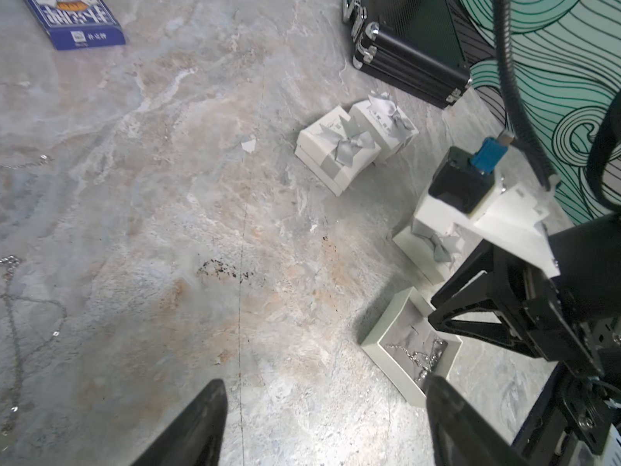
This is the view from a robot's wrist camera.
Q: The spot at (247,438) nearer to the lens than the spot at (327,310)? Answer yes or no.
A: Yes.
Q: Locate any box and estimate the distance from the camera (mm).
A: (391,319), 245 millimeters
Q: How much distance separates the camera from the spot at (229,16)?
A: 376 millimeters.
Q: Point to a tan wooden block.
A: No tan wooden block in view, so I can't say.
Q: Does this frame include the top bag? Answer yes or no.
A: No.
